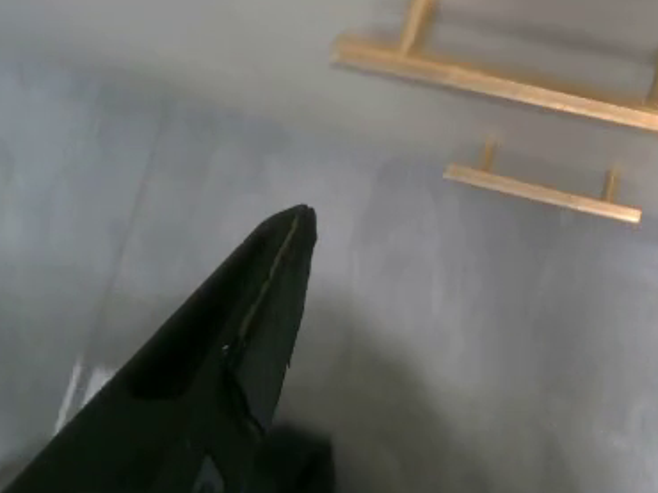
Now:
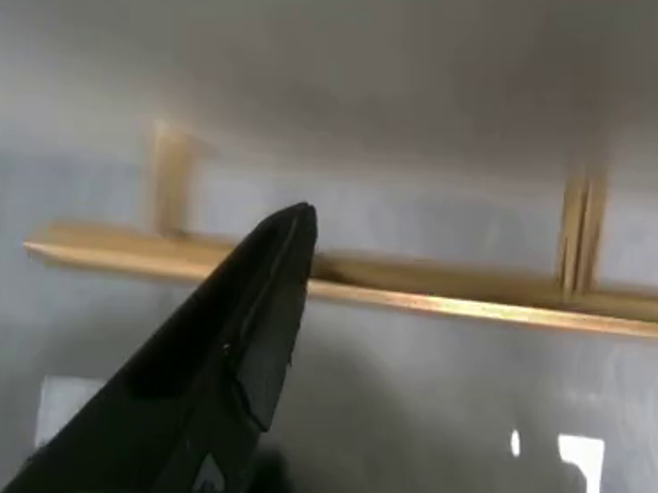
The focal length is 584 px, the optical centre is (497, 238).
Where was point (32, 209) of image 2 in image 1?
[162, 200]
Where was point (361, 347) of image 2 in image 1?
[416, 361]
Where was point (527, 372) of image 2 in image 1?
[560, 407]
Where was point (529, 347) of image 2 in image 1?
[564, 384]
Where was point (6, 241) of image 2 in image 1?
[136, 224]
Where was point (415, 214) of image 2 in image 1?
[481, 250]
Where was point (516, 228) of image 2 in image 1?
[568, 275]
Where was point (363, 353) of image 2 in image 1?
[416, 366]
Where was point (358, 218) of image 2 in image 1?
[431, 246]
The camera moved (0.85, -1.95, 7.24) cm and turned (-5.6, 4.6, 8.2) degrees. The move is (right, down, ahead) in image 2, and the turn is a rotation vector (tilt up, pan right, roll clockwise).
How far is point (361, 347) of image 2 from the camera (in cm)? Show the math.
Same point in image 1: (416, 361)
Lens distortion: small
With the camera's turn undone = (416, 361) rotated by (5.6, -4.6, -8.2) degrees = (384, 317)
Parallax in y = 317 - 347 = -30 px
Pixels from centre = 317 - 238 = 79 px
Depth = (focal length · move down - pixels from centre · move ahead) / parallax = (584 · (-1.95) - 79 · 7.24) / (-30) = (-1138.8 - 571.96) / (-30) = -1710.76 / (-30) = 57.0 cm
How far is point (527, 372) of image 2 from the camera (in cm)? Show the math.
Same point in image 1: (560, 407)
Lens distortion: small
With the camera's turn undone = (560, 407) rotated by (5.6, -4.6, -8.2) degrees = (531, 339)
Parallax in y = 339 - 372 = -33 px
Pixels from centre = 339 - 238 = 101 px
Depth = (focal length · move down - pixels from centre · move ahead) / parallax = (584 · (-1.95) - 101 · 7.24) / (-33) = (-1138.8 - 731.24) / (-33) = -1870.04 / (-33) = 56.7 cm
